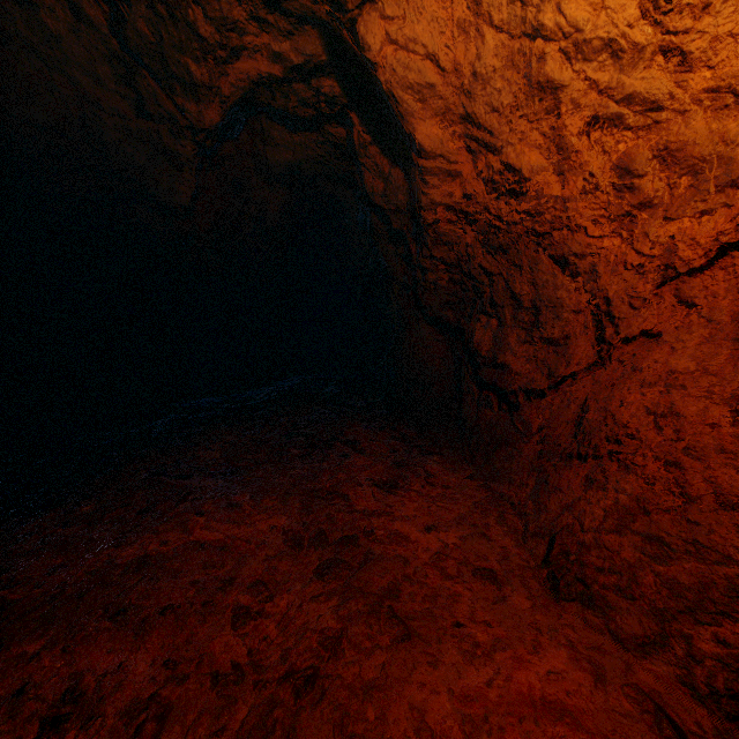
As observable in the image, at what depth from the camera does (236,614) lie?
175 centimetres

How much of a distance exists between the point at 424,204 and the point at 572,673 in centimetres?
369

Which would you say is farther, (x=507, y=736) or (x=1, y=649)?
(x=1, y=649)

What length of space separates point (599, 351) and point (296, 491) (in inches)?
92.3

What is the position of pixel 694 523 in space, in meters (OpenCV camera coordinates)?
(1.34, 0.63, 1.52)

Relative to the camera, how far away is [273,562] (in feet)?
6.81

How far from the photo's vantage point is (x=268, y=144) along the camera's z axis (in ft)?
14.7

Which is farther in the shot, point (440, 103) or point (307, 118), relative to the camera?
point (307, 118)

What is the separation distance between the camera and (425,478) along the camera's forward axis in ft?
9.52

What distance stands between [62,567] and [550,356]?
3424 millimetres

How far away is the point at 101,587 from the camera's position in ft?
6.20

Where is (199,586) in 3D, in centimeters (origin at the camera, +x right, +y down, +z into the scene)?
(-86, 109, 186)

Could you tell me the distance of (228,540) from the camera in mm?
2201

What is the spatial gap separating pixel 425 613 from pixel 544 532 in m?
0.88

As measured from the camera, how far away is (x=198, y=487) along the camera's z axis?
2773 millimetres

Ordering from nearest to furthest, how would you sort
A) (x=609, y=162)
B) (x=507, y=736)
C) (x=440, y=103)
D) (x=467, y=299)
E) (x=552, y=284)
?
1. (x=507, y=736)
2. (x=609, y=162)
3. (x=552, y=284)
4. (x=440, y=103)
5. (x=467, y=299)

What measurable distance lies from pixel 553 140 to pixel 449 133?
3.39ft

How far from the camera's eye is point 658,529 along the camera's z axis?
162 cm

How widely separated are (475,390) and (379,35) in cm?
318

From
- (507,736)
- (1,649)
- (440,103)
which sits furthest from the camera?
(440,103)

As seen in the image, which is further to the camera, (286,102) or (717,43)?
(286,102)

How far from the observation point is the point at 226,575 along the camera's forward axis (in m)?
1.96

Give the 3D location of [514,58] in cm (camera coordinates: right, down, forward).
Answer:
(107, -231, 274)
